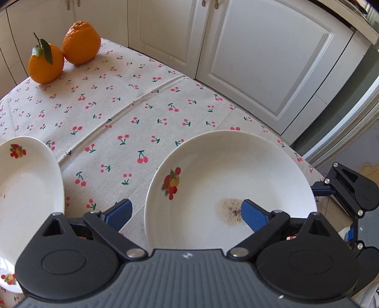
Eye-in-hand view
Prompt: Which object lies further away from the lens, the stained plate located at x=237, y=170 or the oranges located at x=64, y=51?
Response: the oranges

Prompt: What distance separates the tabletop located at x=113, y=111 from the stained plate located at x=237, y=170?
Response: 17.7 cm

Prompt: Let me know the depth of pixel x=111, y=173.
Response: 17.9 cm

Prompt: I'm trying to tell which is farther from the camera, pixel x=233, y=142 or the tabletop located at x=113, y=111.
Response: the tabletop located at x=113, y=111

Prompt: the depth at pixel x=153, y=20?
Response: 80.0 cm

Prompt: i need the depth for pixel x=269, y=159
Response: 18.8 cm

Prompt: Camera-to-pixel x=138, y=53 range?
Response: 30.4 cm

